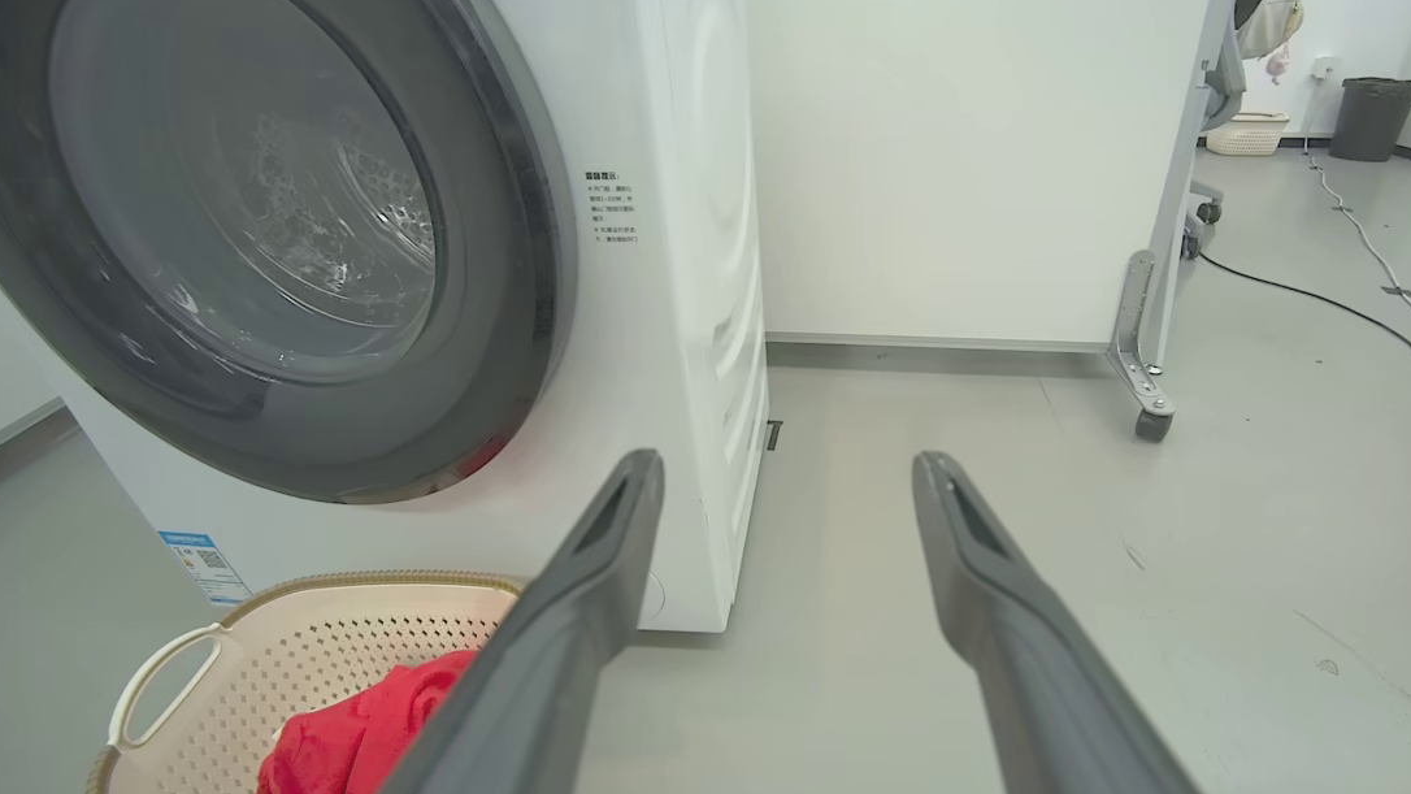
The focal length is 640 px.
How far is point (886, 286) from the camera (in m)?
0.990
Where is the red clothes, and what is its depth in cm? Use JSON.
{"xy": [348, 749], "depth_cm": 42.9}
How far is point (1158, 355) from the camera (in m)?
1.014
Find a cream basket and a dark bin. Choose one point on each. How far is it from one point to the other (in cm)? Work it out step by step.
Cream basket: at (255, 633), depth ≈ 51.9 cm
Dark bin: at (1375, 112), depth ≈ 223.1 cm
Offset across the image ≈ 297.8 cm
Depth offset = 223.1 - 51.9 = 171.2 cm
Distance = √(offset across the image² + depth offset²) = √(297.8² + 171.2²) = 343.5 cm
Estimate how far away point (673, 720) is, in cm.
56.0
